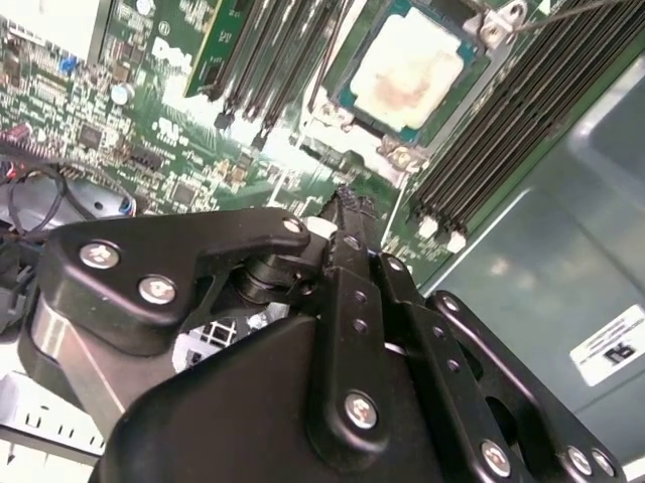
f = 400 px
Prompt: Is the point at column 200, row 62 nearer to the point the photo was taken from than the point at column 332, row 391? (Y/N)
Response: N

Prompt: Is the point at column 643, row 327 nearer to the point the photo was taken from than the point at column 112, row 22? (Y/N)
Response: Y

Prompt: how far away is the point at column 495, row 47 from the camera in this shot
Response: 0.185 metres

